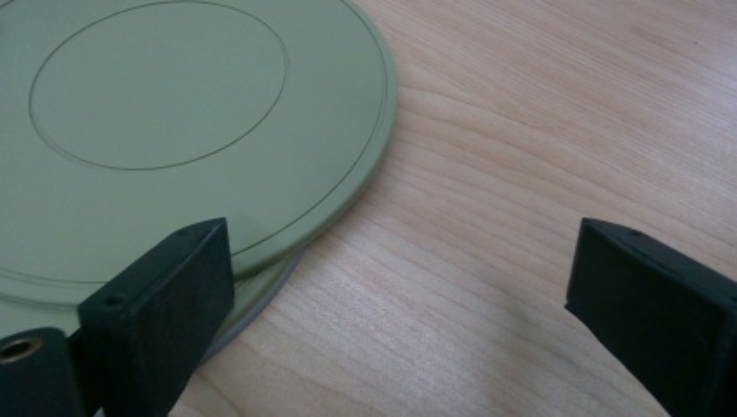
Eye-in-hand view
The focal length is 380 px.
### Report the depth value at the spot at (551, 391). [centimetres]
It's about 10.2 centimetres away.

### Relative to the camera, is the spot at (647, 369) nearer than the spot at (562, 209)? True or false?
True.

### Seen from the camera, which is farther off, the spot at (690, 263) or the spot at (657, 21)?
The spot at (657, 21), by depth.

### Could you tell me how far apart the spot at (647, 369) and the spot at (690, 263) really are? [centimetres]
2.0 centimetres

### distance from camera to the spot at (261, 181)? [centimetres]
The spot at (261, 181) sits about 10.2 centimetres away.

